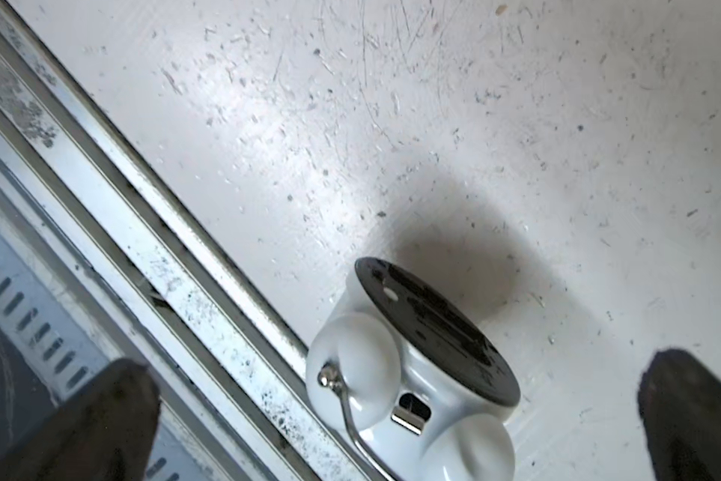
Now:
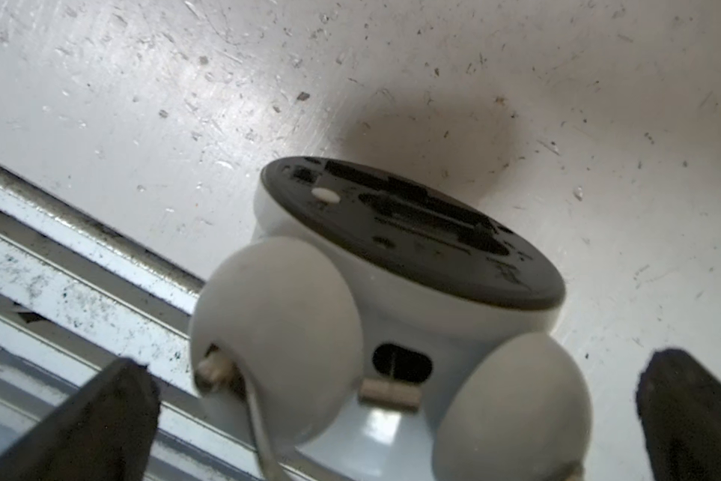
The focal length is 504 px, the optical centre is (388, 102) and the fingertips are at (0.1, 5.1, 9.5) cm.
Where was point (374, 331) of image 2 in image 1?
[405, 383]
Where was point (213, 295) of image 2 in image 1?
[332, 335]
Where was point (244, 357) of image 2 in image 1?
[343, 373]
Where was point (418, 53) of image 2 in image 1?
[463, 209]
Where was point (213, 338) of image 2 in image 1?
[328, 358]
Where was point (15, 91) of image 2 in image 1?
[204, 155]
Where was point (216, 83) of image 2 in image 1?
[329, 189]
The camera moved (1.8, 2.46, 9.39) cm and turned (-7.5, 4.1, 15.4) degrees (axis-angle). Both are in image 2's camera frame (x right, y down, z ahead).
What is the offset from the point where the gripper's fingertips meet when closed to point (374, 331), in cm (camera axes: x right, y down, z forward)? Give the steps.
In image 1: (405, 383)
Lens distortion: small, but non-square pixels can throw off triangulation
Depth: about 9.6 cm
Right of the camera: about -0.3 cm
Down from the camera: about 4.1 cm
Offset = (right, down, depth) - fingertips = (-0.3, 4.1, 9.6) - (0.1, 5.1, 9.5) = (-0.4, -1.0, 0.1) cm
Between the fingers? maybe
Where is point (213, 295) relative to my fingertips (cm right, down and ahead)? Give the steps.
In image 1: (332, 335)
Lens distortion: small
Without the rotation = (332, 335) rotated by (7.5, -4.1, -15.4) degrees = (352, 272)
Parallax in x = 352 - 213 = 139 px
Pixels from centre = 352 - 388 = -36 px
Depth = (focal length * move right - pixels from centre * move ahead) / parallax = (504 * 1.8 - (-36) * 9.39) / 139 = (907.2 - (-338.04)) / 139 = 1245.24 / 139 = 9.0 cm
Right of the camera: about -3.1 cm
Down from the camera: about 3.2 cm
Offset = (right, down, depth) - fingertips = (-3.1, 3.2, 9.0) - (0.1, 5.1, 9.5) = (-3.2, -1.9, -0.5) cm
Between the fingers? no
